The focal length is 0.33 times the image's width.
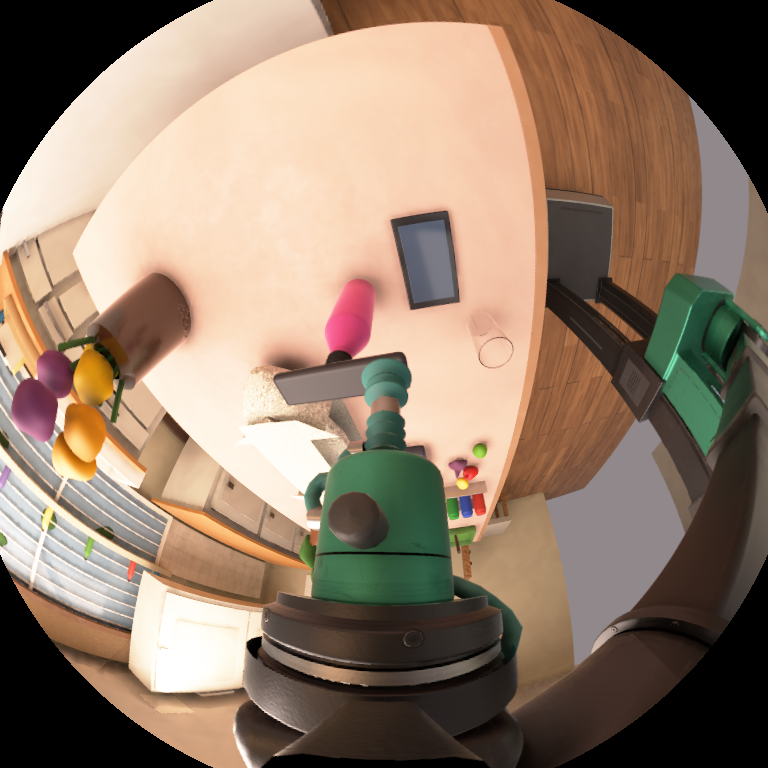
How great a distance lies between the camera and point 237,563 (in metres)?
2.32

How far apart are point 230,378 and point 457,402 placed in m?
0.63

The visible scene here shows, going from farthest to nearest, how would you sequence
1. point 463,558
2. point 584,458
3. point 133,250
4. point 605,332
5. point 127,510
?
point 584,458, point 463,558, point 127,510, point 605,332, point 133,250

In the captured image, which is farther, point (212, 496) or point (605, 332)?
point (212, 496)

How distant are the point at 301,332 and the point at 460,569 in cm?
338.6

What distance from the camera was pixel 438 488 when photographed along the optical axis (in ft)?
0.23

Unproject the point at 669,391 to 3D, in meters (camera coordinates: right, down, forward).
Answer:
(0.677, 0.018, 0.322)

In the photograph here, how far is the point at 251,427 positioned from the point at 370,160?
56.5 centimetres

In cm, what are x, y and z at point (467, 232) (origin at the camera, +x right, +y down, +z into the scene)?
(14.8, -26.8, 37.7)

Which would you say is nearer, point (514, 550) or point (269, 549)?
point (269, 549)

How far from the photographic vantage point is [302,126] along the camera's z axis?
246mm

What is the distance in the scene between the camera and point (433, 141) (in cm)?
27.0

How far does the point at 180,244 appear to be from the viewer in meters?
0.36

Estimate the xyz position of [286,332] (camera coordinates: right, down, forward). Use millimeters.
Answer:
(-215, -114, 523)

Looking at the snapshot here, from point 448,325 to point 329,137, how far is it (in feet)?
1.41

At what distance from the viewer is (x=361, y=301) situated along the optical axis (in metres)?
0.37

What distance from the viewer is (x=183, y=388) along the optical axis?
64.7 cm

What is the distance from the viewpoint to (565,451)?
223.7cm

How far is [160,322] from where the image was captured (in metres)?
0.38

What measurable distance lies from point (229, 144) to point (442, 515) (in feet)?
1.91

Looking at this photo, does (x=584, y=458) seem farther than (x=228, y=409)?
Yes

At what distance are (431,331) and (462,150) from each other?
36.6 cm

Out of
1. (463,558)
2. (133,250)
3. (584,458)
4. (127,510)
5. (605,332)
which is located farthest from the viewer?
(584,458)
